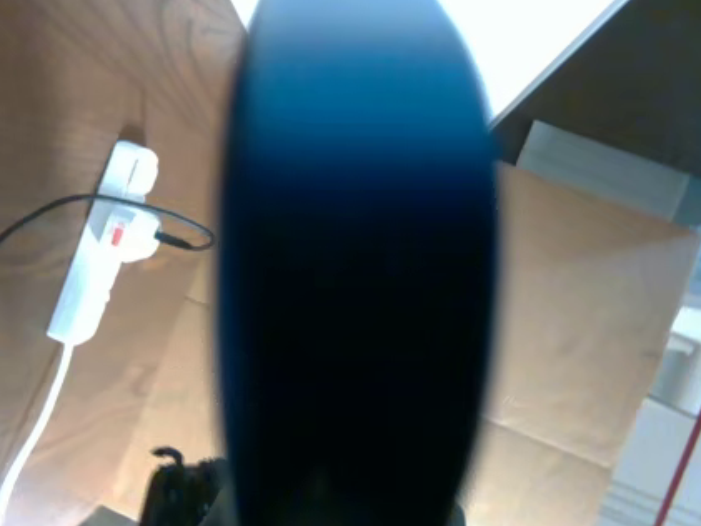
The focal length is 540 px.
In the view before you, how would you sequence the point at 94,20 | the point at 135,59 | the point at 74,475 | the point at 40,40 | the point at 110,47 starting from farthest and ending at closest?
the point at 74,475, the point at 135,59, the point at 110,47, the point at 94,20, the point at 40,40

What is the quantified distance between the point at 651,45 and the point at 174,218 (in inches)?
29.21

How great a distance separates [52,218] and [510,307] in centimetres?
67.9

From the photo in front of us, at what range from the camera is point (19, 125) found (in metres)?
0.36

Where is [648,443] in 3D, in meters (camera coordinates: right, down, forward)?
(1.410, 0.858, 2.640)

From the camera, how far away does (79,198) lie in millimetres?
474

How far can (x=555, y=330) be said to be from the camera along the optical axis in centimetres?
87.7

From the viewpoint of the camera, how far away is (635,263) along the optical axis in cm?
86.9

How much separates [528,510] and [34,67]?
89.8 cm

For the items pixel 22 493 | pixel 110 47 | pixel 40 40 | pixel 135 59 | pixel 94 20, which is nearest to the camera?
pixel 40 40

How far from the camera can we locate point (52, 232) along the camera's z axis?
17.87 inches

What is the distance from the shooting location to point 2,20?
31.2cm

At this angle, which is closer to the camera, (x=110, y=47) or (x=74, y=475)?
(x=110, y=47)

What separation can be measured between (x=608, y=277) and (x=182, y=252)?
2.186ft

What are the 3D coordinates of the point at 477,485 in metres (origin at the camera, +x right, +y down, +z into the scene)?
(0.202, 0.359, 0.886)

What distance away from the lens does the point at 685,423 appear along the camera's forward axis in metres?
2.61

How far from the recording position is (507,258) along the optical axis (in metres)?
0.88

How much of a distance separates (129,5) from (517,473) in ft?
2.75

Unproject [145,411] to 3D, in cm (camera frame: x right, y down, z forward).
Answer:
(-35.1, 25.5, 90.7)

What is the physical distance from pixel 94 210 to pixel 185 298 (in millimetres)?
427

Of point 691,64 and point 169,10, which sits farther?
point 691,64

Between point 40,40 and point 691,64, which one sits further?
point 691,64

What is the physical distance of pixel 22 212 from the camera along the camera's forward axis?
0.40m
